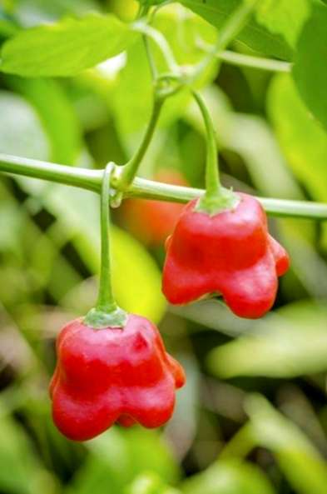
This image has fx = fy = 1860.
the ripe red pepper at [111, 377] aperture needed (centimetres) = 4.1
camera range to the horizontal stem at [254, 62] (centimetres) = 76.4
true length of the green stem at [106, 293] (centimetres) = 5.1
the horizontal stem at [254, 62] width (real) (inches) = 0.2
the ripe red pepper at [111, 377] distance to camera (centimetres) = 58.3
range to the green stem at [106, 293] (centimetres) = 60.4
